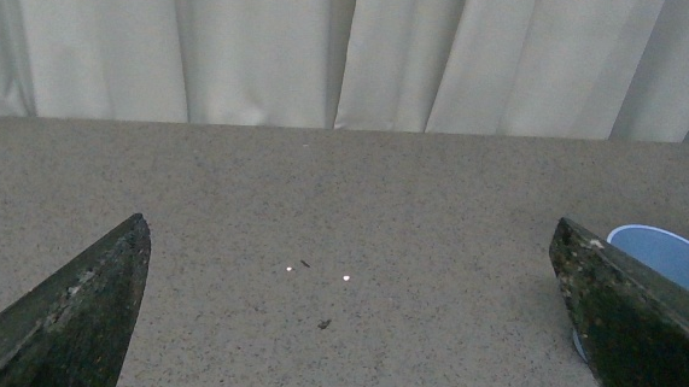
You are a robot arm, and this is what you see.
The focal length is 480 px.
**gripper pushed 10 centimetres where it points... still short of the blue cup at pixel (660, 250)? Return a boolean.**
true

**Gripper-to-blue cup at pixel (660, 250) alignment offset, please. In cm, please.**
Approximately 26.8 centimetres to the right and 19.0 centimetres down.

